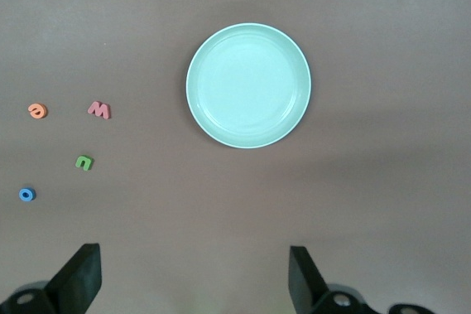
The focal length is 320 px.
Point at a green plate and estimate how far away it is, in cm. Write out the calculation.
Position in the image: (247, 84)
Edges: (185, 86), (311, 86)
Span in pixels = 311 - 185 = 126 px
True span: about 20.1 cm
Distance from the camera = focal length * true span / span in pixels = 320 * 20.1 / 126 = 51.0 cm
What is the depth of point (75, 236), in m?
0.608
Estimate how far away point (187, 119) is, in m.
0.550
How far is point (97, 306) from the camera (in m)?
0.648
